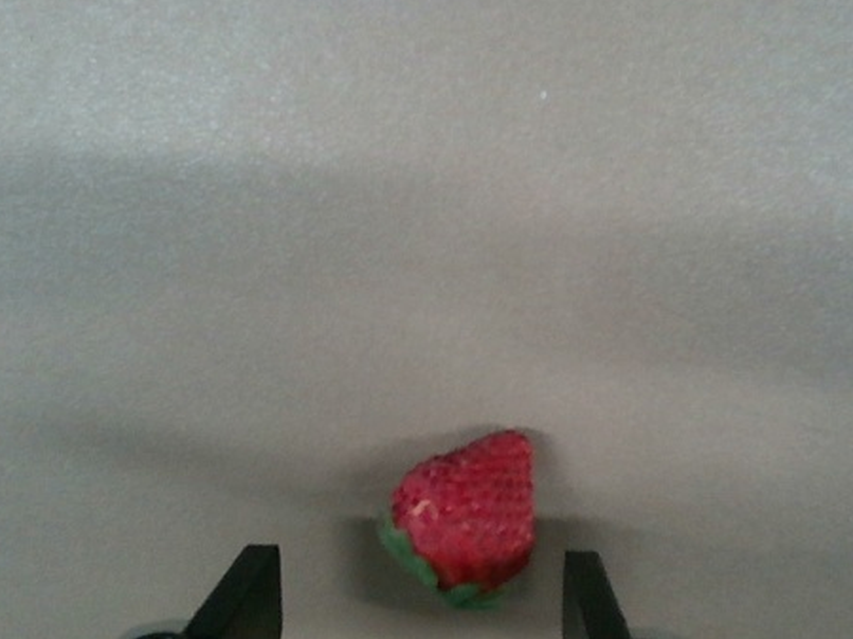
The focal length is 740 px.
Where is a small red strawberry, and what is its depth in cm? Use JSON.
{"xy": [467, 512], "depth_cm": 14.0}
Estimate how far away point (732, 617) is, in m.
0.164
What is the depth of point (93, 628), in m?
0.183
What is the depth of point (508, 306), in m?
0.156
